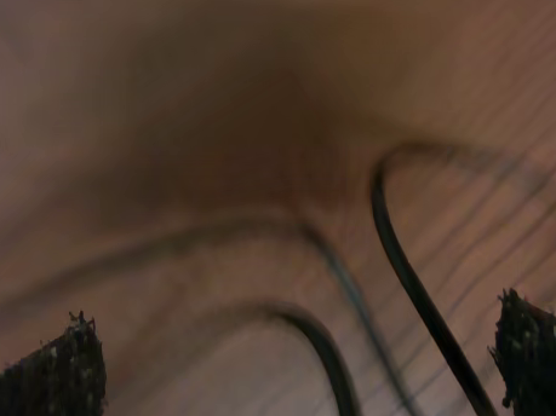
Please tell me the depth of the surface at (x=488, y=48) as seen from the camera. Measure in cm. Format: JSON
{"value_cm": 18.9}
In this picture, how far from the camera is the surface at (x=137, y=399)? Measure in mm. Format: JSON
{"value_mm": 170}
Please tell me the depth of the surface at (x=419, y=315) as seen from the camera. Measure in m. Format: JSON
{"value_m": 0.174}
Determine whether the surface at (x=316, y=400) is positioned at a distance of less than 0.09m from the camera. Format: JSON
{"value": false}
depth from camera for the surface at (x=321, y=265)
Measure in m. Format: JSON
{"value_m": 0.177}
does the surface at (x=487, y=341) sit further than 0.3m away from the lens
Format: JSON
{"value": false}
